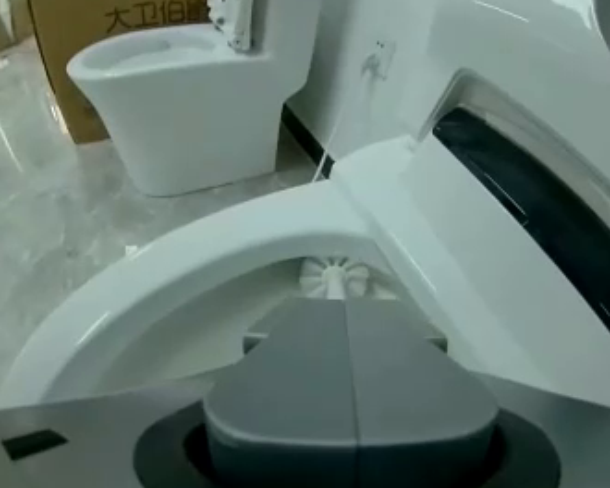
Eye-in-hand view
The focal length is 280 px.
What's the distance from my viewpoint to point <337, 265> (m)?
0.304
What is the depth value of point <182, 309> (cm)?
28.5
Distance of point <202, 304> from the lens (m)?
0.296
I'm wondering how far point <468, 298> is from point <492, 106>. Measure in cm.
16.1
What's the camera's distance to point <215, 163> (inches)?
30.5
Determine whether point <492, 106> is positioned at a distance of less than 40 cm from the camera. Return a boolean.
True
